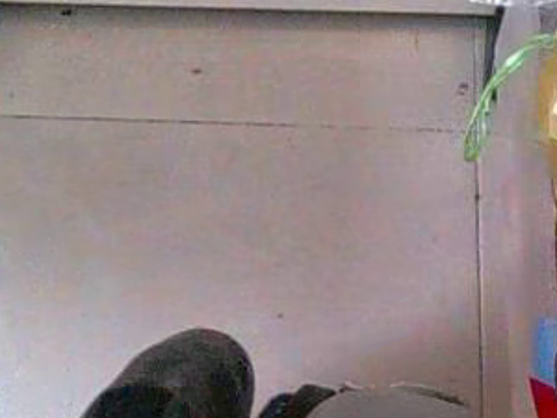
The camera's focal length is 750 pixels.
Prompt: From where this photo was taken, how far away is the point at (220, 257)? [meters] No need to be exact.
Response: About 0.58 m.

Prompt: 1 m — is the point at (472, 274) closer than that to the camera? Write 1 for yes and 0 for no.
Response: 1

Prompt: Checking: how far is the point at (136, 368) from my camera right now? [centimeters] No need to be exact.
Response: About 8 cm.

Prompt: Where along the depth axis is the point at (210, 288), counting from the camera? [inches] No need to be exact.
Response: About 23 in.

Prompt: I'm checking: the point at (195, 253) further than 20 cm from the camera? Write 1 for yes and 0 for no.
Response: 1

